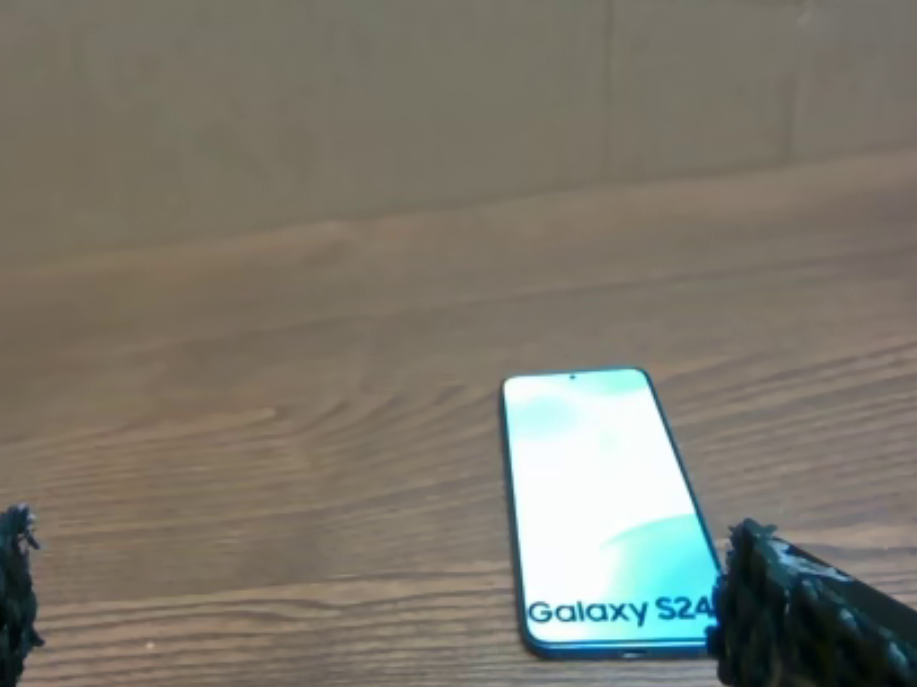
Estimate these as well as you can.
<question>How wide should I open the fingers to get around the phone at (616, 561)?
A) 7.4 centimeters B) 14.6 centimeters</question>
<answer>A</answer>
